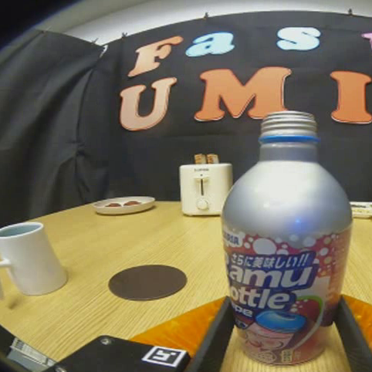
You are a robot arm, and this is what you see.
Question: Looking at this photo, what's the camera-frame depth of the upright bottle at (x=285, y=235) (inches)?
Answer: ~3.6 inches

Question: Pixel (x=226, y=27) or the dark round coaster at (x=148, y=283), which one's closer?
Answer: the dark round coaster at (x=148, y=283)

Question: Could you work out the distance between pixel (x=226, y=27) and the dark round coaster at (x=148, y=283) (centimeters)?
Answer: ~113.7 centimeters

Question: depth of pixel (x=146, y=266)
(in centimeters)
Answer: ~34.0 centimeters

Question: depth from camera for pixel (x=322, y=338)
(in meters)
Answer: ~0.105 meters

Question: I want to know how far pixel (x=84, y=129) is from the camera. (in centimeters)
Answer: ~106.5 centimeters

